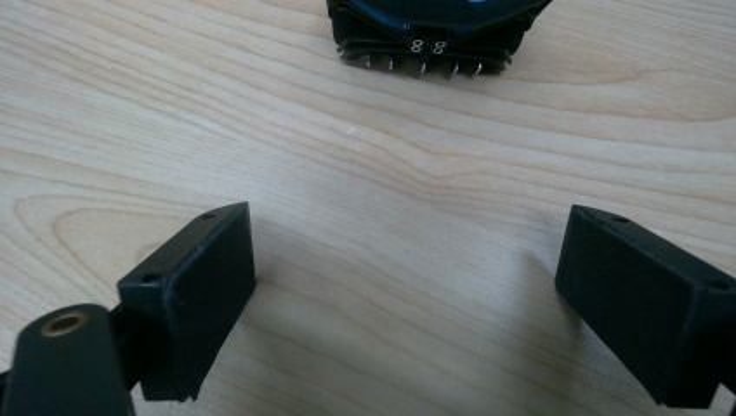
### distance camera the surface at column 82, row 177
4.6 inches.

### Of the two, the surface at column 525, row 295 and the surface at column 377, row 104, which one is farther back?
The surface at column 377, row 104.

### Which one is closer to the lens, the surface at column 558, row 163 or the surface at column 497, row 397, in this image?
The surface at column 497, row 397.

